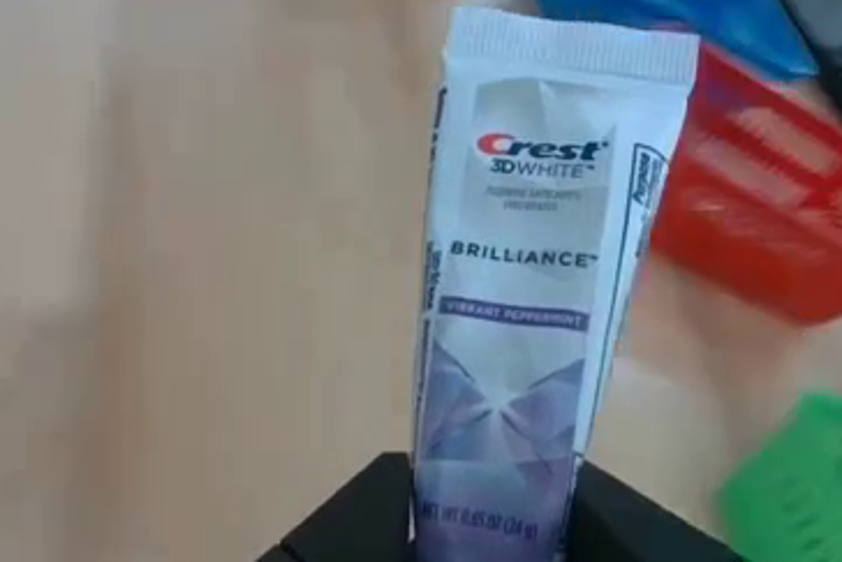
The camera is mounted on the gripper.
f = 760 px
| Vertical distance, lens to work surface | 19.3 cm |
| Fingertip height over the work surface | 10.8 cm |
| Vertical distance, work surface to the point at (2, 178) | 0.0 cm |
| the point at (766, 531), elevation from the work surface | 2.2 cm |
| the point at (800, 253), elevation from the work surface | 4.0 cm |
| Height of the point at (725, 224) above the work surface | 3.5 cm |
